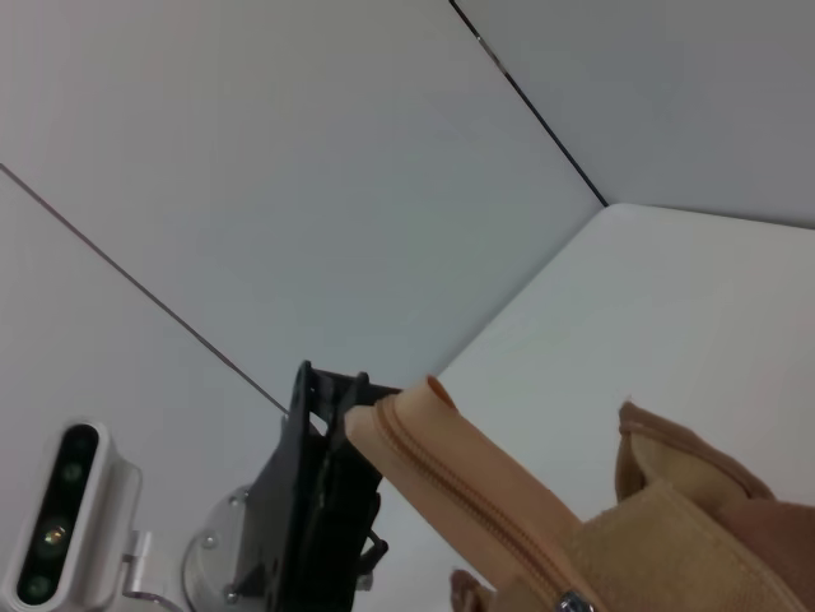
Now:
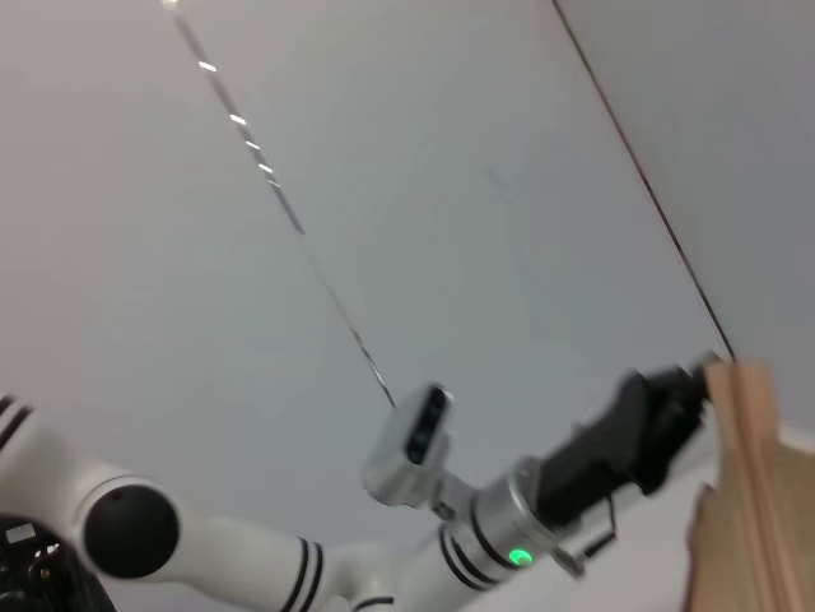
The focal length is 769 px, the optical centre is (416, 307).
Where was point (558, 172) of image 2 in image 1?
out of view
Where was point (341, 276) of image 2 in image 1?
[54, 181]
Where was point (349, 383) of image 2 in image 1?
[114, 314]
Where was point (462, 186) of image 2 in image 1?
[183, 17]
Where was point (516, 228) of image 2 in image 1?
[272, 60]
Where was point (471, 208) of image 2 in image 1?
[204, 45]
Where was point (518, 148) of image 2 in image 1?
out of view
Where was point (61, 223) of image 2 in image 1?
out of view
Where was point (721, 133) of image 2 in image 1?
out of view
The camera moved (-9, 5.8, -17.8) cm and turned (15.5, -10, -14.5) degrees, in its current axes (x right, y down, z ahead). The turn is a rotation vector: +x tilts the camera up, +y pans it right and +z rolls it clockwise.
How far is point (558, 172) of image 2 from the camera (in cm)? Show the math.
Same point in image 1: out of view, so can't triangulate
Depth by eye ~ 94.6 cm
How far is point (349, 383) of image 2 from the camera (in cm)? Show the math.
Same point in image 1: (114, 314)
Lens distortion: small
Corrected for the turn = (114, 314) rotated by (-15.5, 10, 14.5) degrees = (236, 461)
Parallax in x = 236 - 349 = -113 px
Pixels from centre = 236 - 416 = -180 px
Depth = (focal length * move right - pixels from centre * move ahead) / parallax = (769 * (-9) - (-180) * (-17.8)) / (-113) = (-6921 - 3204) / (-113) = -10125 / (-113) = 89.6 cm
